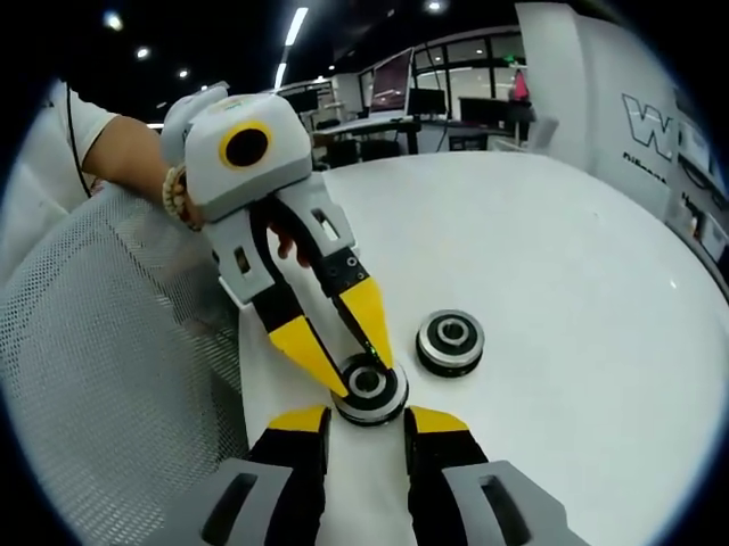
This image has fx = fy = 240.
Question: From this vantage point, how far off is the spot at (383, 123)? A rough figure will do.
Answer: 56 centimeters

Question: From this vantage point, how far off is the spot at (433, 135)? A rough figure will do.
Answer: 170 centimeters

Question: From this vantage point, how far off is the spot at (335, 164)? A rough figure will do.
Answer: 316 centimeters

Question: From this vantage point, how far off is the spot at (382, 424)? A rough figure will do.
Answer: 12 centimeters

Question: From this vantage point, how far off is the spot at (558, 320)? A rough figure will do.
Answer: 15 centimeters

